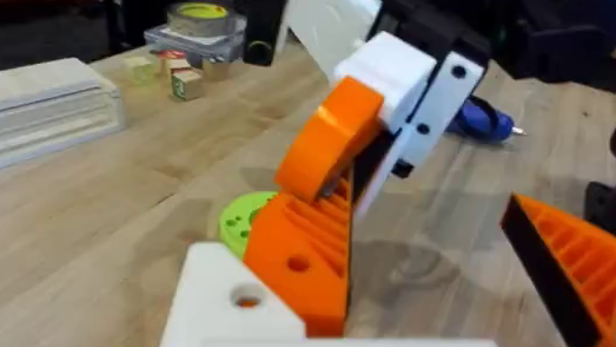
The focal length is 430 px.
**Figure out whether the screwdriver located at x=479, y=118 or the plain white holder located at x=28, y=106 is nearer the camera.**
The plain white holder.

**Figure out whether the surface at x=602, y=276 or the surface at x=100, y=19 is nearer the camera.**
The surface at x=602, y=276.

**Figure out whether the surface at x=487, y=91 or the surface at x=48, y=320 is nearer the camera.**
The surface at x=48, y=320.

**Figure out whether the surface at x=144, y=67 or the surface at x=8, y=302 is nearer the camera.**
The surface at x=8, y=302.

